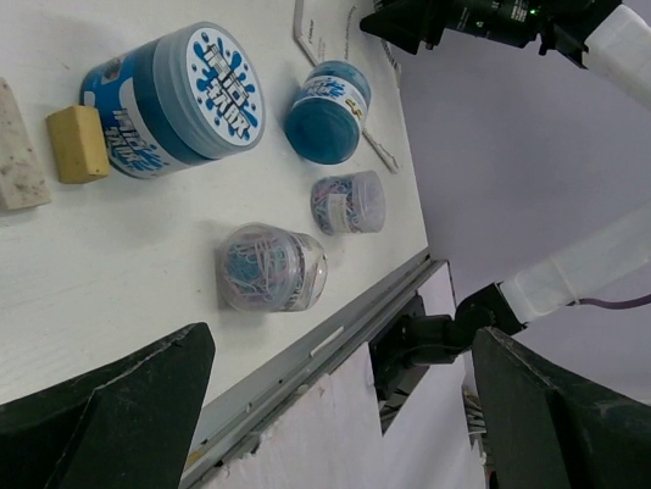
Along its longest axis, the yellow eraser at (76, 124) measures 0.034 m.
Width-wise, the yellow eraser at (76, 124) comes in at 0.024 m.
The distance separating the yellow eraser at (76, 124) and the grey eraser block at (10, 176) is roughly 0.038 m.
